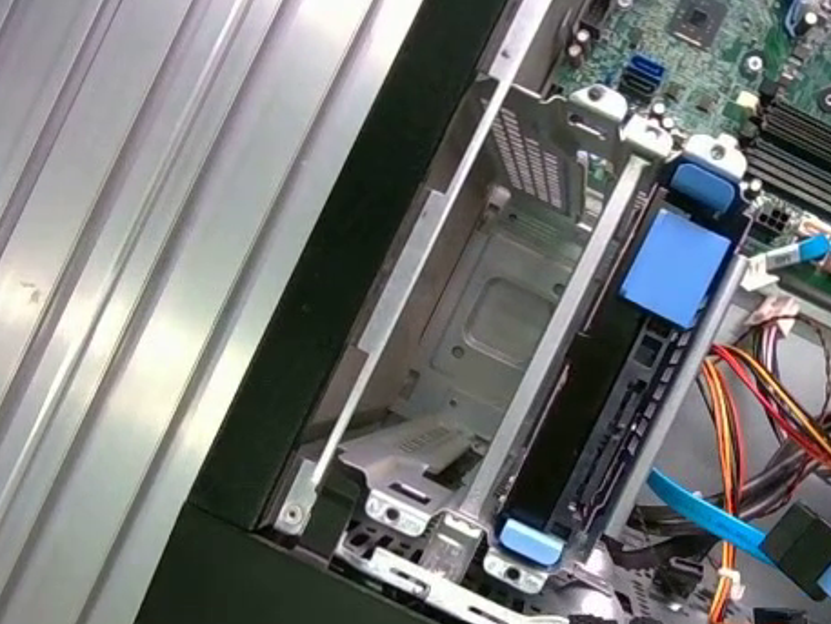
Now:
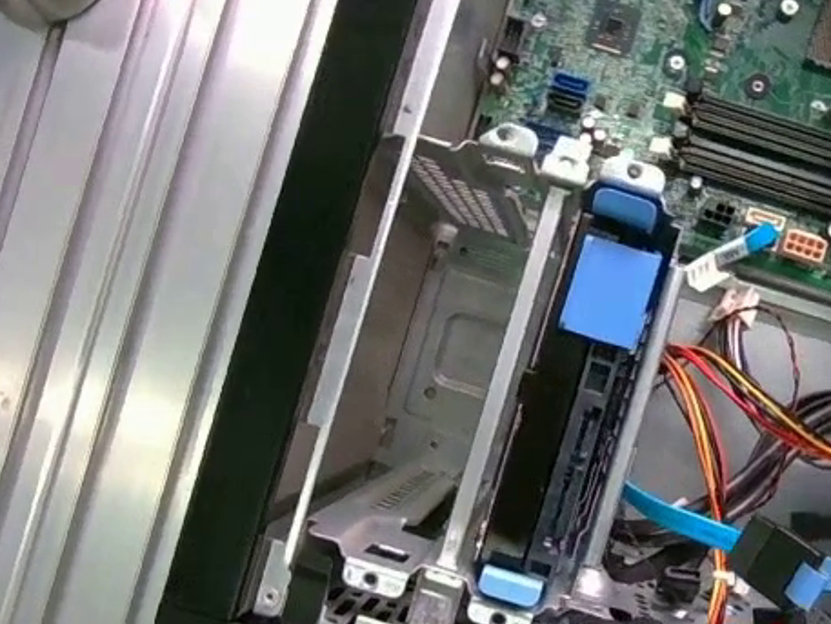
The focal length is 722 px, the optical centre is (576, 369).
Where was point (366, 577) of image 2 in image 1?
[388, 512]
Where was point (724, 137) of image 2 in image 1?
[790, 144]
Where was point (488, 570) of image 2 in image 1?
[511, 524]
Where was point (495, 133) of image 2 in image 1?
[585, 93]
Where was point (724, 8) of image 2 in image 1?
[810, 17]
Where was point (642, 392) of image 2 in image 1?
[686, 375]
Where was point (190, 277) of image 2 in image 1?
[237, 199]
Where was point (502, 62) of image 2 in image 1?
[583, 35]
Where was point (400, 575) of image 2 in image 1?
[422, 515]
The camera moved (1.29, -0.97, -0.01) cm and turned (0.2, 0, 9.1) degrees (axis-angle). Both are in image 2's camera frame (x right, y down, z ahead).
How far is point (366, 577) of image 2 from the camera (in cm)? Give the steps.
In image 1: (388, 512)
Lens distortion: small
Corrected for the turn = (388, 512) rotated by (-0.2, 0, -9.1) degrees = (413, 543)
Disparity in x = 413 - 366 = 47 px
Pixels from centre = 413 - 576 = -163 px
Depth = (focal length * move right - pixels from centre * move ahead) / disparity = (722 * 1.29 - (-163) * (-0.01)) / 47 = (931.38 - 1.63) / 47 = 929.75 / 47 = 19.8 cm
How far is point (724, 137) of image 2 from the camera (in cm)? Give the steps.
In image 1: (790, 144)
Lens distortion: small
Corrected for the turn = (790, 144) rotated by (-0.2, 0, -9.1) degrees = (752, 116)
Disparity in x = 752 - 724 = 28 px
Pixels from centre = 752 - 576 = 176 px
Depth = (focal length * move right - pixels from centre * move ahead) / disparity = (722 * 1.29 - 176 * (-0.01)) / 28 = (931.38 - (-1.76)) / 28 = 933.14 / 28 = 33.3 cm
